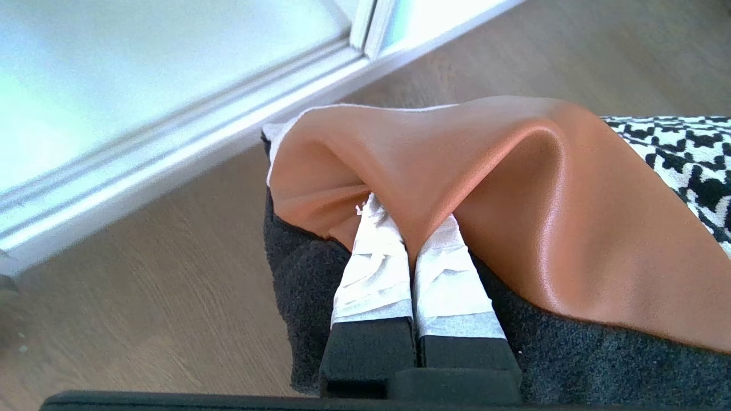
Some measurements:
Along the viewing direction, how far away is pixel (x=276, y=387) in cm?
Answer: 63.4
